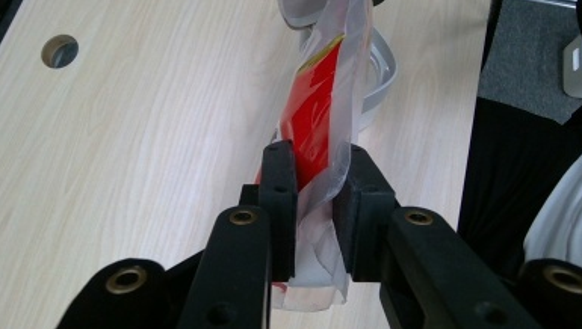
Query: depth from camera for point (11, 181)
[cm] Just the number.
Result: 37.5
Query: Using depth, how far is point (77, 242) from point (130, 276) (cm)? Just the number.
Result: 36.1
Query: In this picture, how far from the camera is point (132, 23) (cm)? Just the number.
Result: 42.2
